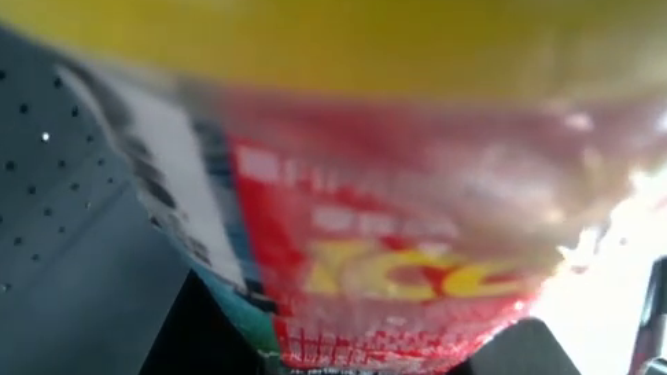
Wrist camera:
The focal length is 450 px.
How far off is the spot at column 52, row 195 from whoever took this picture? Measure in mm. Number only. 282
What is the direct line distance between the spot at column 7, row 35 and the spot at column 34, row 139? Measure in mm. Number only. 64
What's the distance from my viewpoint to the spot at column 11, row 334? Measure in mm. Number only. 268
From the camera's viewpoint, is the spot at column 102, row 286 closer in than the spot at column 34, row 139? Nope.
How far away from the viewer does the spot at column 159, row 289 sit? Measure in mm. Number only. 300
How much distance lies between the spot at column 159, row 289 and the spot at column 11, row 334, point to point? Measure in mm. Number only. 94
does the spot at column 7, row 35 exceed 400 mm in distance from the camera Nope.
